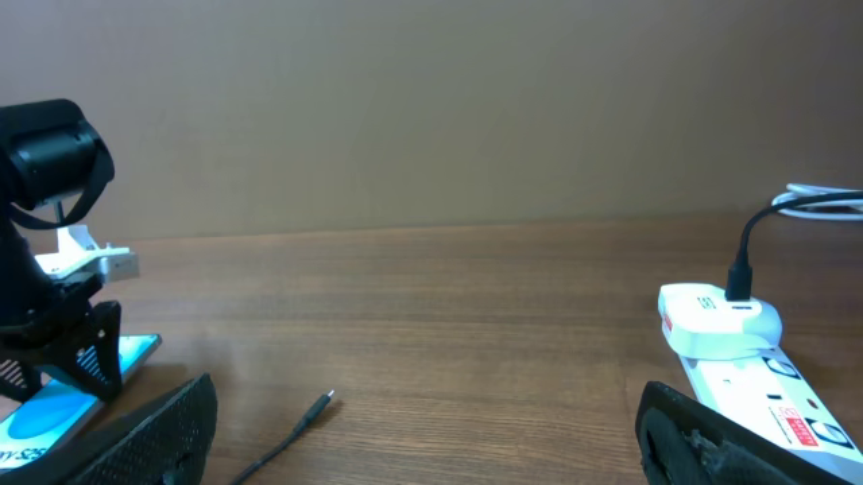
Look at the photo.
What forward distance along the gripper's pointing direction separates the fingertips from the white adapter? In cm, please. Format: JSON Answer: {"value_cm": 17.2}
